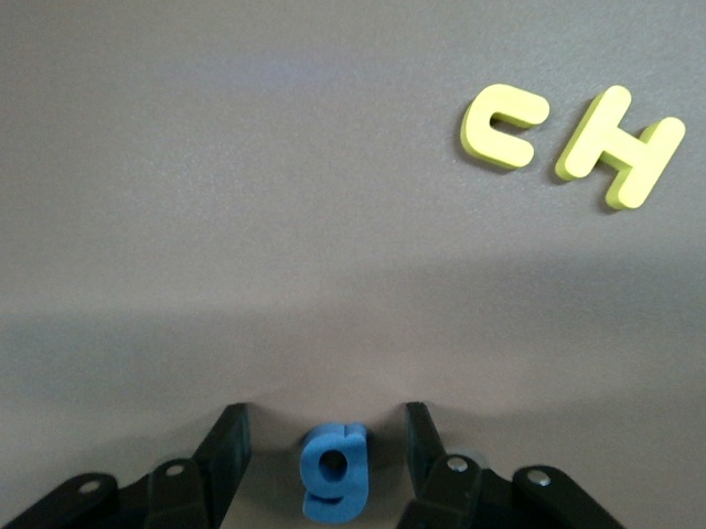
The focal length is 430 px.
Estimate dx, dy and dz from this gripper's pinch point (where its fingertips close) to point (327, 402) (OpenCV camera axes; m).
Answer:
(0.001, -0.010, -0.010)

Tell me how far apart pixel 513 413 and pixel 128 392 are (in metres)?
0.140

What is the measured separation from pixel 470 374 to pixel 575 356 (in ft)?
0.125

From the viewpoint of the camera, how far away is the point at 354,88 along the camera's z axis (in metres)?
0.145

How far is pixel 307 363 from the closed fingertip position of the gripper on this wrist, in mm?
28

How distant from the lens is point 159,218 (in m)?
0.149

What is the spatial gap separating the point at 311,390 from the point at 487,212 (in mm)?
89

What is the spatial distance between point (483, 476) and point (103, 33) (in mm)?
186

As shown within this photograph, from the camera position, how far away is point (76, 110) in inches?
5.78

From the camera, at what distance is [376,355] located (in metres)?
0.152

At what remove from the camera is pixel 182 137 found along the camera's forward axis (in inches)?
5.79

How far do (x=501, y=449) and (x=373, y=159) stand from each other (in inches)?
4.49

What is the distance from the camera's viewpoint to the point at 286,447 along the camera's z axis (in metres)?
0.155

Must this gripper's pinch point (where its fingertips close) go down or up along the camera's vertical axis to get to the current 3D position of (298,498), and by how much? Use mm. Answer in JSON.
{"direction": "down", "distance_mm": 26}

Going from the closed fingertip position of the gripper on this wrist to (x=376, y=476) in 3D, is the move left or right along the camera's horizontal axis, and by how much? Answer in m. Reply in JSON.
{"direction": "right", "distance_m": 0.019}

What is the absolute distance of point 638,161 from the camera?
0.453 feet

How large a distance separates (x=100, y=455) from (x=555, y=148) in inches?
7.78

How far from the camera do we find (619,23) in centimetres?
14.2

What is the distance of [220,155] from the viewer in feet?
0.483

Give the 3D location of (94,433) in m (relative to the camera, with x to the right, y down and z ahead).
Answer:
(-0.096, 0.062, 0.156)

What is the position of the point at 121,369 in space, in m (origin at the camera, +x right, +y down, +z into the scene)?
(-0.085, 0.038, 0.154)

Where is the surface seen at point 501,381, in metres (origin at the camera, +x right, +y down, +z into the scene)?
(0.052, 0.041, 0.153)
